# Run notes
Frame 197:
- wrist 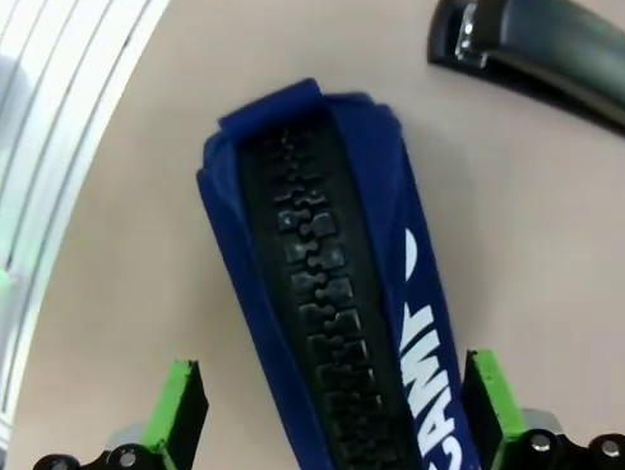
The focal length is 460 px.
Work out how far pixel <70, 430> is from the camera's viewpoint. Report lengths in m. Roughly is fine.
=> roughly 0.23 m
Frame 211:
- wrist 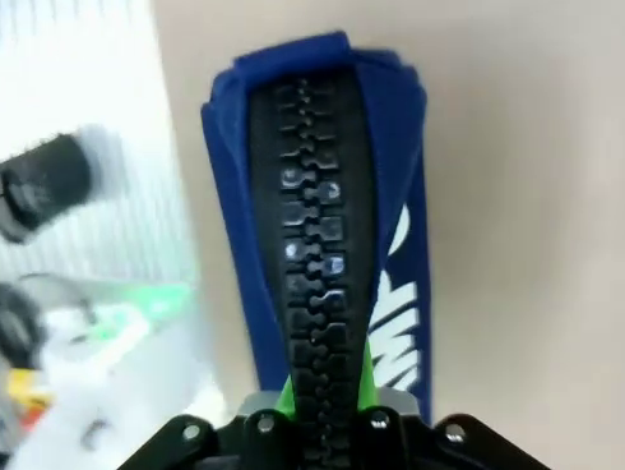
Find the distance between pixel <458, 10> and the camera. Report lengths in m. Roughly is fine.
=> roughly 0.19 m
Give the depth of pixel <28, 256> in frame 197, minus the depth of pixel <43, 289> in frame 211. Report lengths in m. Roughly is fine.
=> -0.14 m
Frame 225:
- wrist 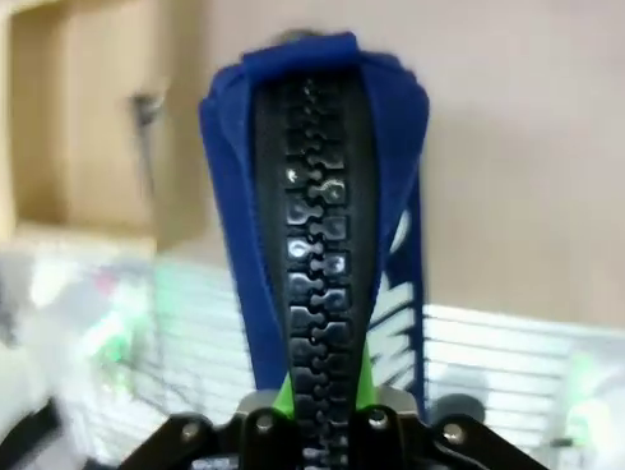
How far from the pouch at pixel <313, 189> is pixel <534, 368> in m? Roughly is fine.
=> roughly 0.54 m
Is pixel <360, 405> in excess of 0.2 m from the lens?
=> nope
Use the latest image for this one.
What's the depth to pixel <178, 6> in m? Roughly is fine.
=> roughly 0.34 m
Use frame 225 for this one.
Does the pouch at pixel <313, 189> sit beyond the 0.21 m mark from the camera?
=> nope
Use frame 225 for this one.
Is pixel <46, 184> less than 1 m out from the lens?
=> yep
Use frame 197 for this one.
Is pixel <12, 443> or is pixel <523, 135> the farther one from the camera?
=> pixel <12, 443>
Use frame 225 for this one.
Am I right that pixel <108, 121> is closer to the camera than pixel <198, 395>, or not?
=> yep
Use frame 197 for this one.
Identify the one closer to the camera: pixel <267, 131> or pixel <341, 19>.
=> pixel <267, 131>
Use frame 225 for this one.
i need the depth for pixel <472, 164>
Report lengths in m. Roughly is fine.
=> roughly 0.35 m
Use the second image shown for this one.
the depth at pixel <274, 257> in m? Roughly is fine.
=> roughly 0.10 m
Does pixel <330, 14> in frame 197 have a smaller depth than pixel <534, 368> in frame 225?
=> yep
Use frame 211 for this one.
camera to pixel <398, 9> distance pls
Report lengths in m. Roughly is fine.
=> roughly 0.19 m
